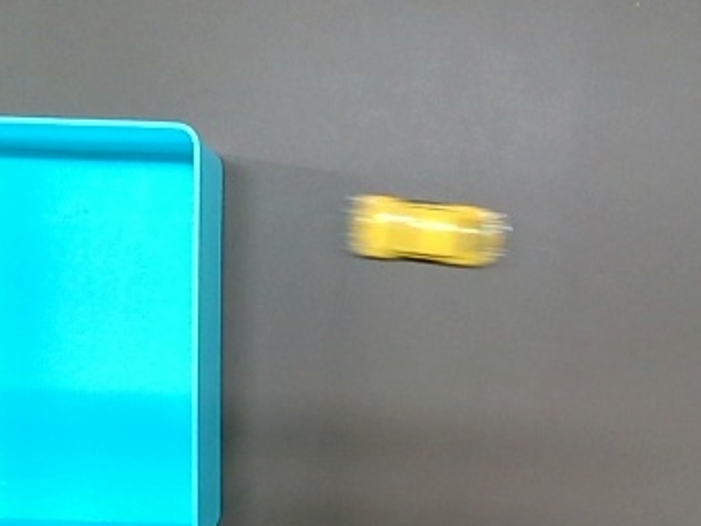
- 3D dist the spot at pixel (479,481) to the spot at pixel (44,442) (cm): 35.4
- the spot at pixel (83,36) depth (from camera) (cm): 64.6
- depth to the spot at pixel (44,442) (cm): 66.1
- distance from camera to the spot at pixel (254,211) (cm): 64.1
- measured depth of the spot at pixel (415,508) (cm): 64.1
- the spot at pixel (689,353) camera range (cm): 61.7
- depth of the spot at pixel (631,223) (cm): 61.7
